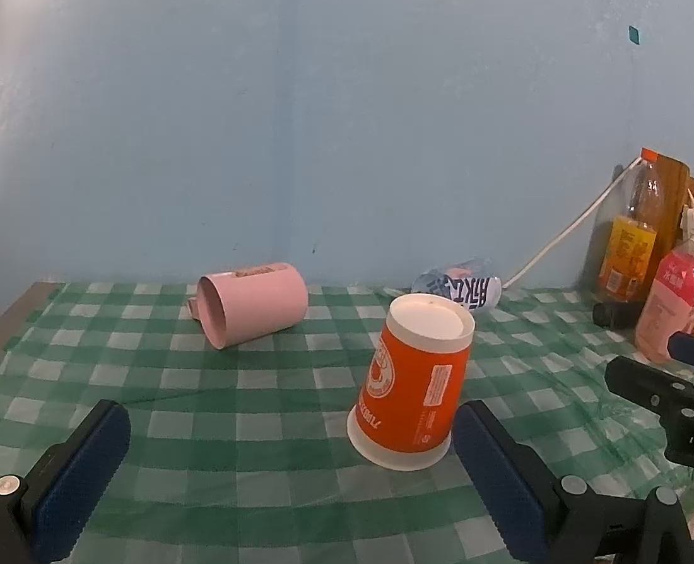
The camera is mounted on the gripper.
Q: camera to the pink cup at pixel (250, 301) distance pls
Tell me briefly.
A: Depth: 352 millimetres.
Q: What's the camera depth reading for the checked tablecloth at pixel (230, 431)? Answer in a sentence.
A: The camera is 275 millimetres from the checked tablecloth at pixel (230, 431).
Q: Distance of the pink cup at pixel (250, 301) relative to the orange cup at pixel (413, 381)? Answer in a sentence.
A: That's roughly 179 millimetres.
